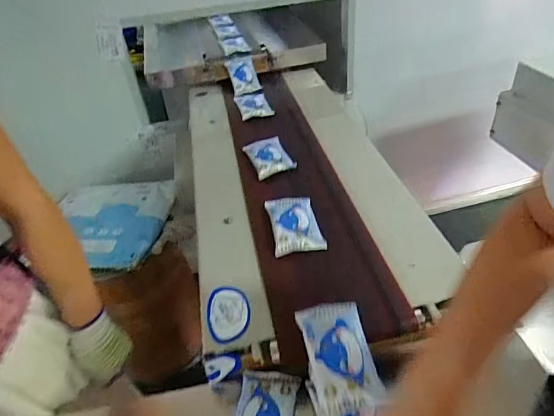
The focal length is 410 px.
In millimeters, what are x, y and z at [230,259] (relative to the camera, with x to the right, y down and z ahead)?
(-106, 118, 929)

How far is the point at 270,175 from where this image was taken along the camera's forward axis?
2.833 feet

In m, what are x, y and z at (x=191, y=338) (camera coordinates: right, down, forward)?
(-0.293, 0.446, 1.386)

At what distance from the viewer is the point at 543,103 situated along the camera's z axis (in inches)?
48.30

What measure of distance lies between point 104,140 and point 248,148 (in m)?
0.77

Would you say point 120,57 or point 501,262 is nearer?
point 501,262

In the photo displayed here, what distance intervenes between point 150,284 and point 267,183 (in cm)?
61.6

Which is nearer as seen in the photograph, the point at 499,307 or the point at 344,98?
the point at 499,307

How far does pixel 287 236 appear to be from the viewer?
699mm

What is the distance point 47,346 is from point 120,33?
0.94 metres

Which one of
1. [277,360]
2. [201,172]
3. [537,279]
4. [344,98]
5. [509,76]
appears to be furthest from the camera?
[509,76]

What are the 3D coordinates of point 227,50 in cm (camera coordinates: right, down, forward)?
(-16.7, -53.1, 136.4)

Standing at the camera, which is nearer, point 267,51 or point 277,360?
point 277,360

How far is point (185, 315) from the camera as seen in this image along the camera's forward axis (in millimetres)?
1353

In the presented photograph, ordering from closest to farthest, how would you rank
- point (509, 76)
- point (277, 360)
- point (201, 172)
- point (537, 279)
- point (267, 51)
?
point (537, 279)
point (277, 360)
point (201, 172)
point (267, 51)
point (509, 76)

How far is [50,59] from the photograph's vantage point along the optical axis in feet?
4.18

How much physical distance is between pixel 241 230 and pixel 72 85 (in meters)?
0.88

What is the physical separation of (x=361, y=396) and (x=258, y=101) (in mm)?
862

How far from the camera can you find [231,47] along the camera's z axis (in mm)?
1358

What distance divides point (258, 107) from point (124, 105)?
52.6cm

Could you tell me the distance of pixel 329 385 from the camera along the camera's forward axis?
1.651 feet

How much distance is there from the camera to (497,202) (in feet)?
6.82

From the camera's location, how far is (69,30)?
3.971 ft
